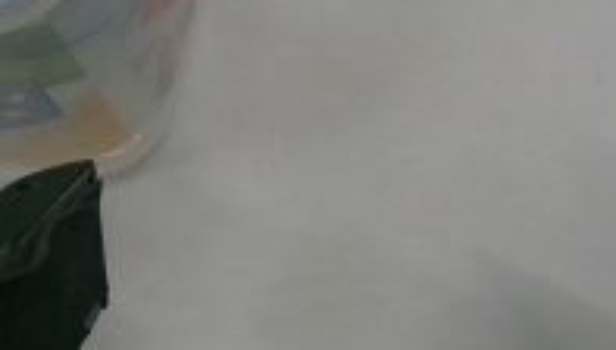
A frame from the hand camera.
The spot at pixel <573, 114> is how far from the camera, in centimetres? Depth: 14.3 cm.
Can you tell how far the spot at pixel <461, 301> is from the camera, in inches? Approximately 5.1 in.
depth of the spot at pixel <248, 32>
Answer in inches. About 6.3 in from the camera.
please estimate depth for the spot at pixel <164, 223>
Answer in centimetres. Around 14.1 cm.
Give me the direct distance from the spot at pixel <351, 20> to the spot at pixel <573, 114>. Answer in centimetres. Somewhere around 5.4 cm.
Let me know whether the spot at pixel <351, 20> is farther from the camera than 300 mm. no
